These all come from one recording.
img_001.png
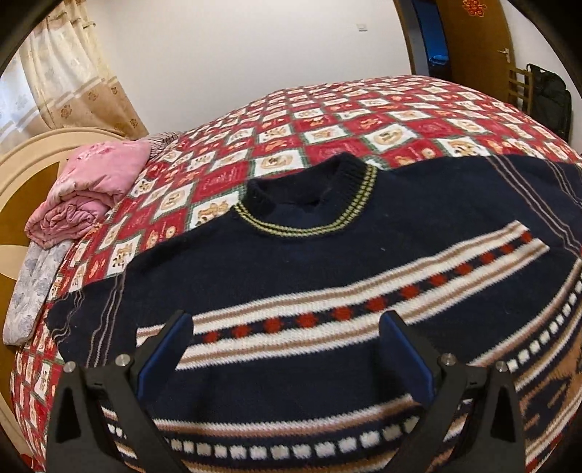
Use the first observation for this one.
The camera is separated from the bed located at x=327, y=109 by 20.2 inches.
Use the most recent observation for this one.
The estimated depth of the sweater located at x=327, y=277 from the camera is 6.6 inches.
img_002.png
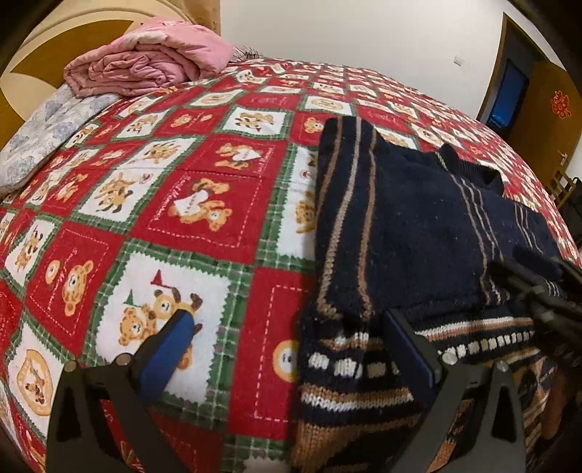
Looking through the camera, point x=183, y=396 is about 3.2 inches away.
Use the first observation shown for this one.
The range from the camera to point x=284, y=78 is 56.3 inches.
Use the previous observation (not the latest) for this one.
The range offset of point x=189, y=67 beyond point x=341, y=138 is 32.4 inches.
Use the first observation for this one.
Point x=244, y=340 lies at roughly 5.8 inches from the camera.
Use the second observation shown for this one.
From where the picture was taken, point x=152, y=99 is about 12.8 inches away.
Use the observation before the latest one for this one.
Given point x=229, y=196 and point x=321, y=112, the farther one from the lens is point x=321, y=112.
